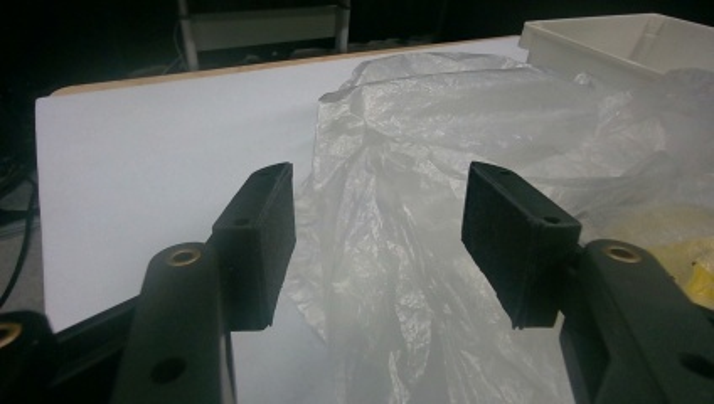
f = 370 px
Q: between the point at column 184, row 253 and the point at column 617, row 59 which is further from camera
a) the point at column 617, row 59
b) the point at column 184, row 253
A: a
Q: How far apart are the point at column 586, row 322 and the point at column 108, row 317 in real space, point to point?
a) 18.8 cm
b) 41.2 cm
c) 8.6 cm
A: c
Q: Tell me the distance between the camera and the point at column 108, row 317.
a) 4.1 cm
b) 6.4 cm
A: b
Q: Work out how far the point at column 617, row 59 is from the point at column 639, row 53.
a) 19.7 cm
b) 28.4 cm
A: b
